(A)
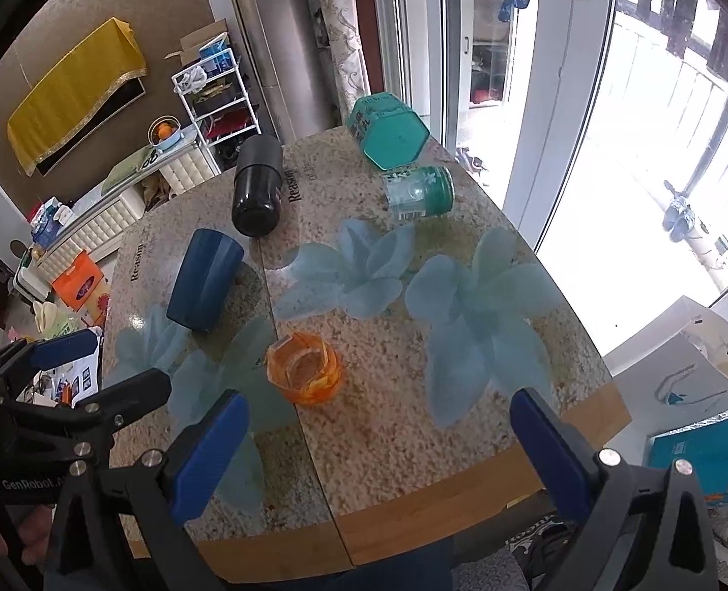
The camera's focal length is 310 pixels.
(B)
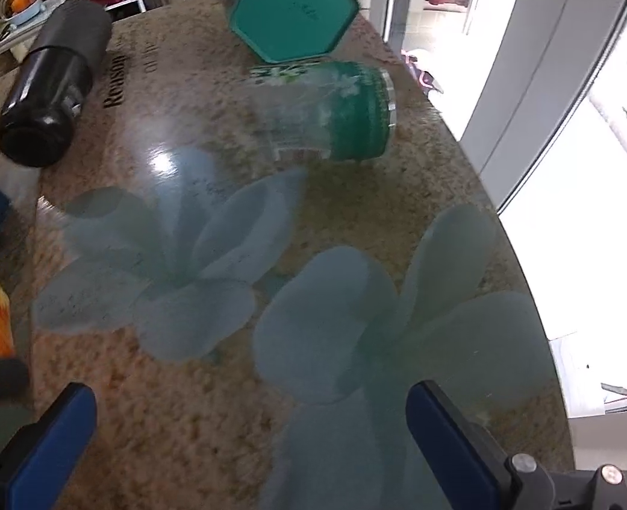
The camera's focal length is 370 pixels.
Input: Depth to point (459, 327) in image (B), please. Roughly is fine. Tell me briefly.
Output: Close to 20 centimeters.
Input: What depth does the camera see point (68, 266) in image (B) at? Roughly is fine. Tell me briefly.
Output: It's about 21 centimeters away.
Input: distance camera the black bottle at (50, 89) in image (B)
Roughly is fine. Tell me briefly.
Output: Around 20 centimeters.
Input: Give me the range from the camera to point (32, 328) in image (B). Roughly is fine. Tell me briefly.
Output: Estimated at 19 centimeters.
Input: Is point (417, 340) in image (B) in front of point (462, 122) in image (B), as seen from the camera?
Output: yep
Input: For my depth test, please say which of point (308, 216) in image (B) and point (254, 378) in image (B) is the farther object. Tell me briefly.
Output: That would be point (308, 216) in image (B).
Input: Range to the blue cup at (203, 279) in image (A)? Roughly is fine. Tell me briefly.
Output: The blue cup at (203, 279) in image (A) sits about 33 centimeters away.
